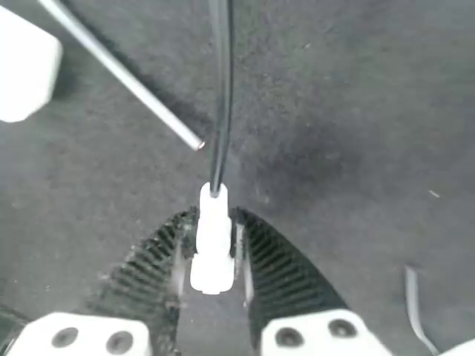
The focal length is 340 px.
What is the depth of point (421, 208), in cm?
14.9
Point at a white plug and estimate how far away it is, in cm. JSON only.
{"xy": [213, 248], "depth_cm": 12.2}
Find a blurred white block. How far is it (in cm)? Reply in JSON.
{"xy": [21, 66], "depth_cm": 11.5}
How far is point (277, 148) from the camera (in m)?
0.14
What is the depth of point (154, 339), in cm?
7.9
